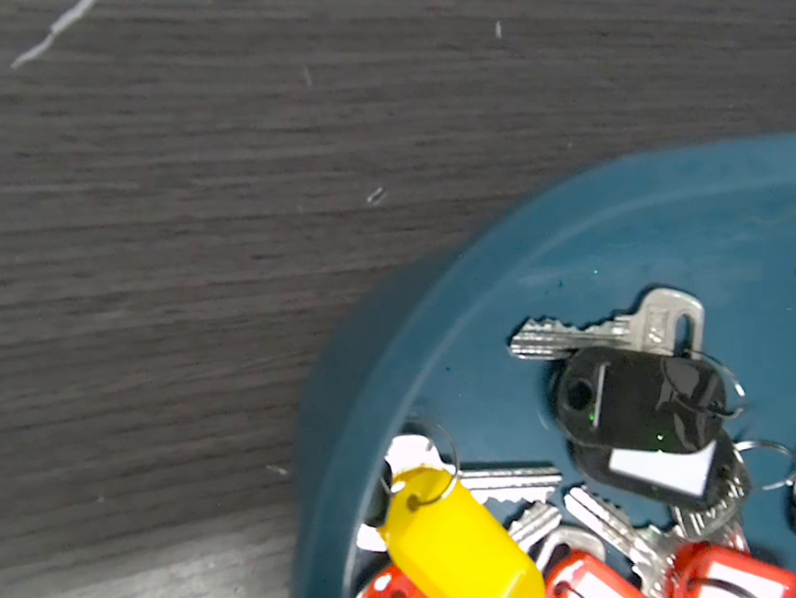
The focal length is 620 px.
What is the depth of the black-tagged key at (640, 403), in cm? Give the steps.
Actual size ≈ 1.9 cm
Edges: (635, 449), (646, 353)
Size in the image = √((646 − 635)² + (449 − 353)²) = 97 px
Depth = focal length × actual size / size in the image = 620 × 1.9 / 97 = 12.1 cm
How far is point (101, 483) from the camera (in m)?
0.115
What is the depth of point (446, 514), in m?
0.115
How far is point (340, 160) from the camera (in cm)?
12.1
